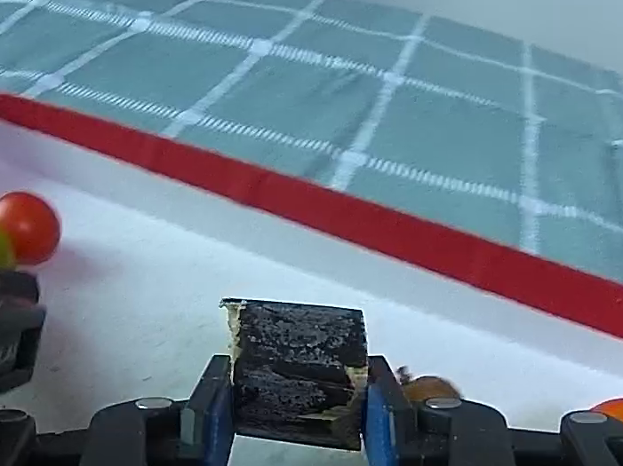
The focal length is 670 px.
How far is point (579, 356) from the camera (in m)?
0.22
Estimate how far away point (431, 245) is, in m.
0.23
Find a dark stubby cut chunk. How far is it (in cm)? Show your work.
Position in the image: (300, 373)
Edge pixels: (284, 440), (298, 302)
Size in the image = √((298 − 284)² + (440 − 302)²) = 139 px
Actual size ≈ 2.9 cm
Distance = focal length × actual size / size in the image = 670 × 2.9 / 139 = 14.0 cm
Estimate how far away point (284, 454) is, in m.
0.18
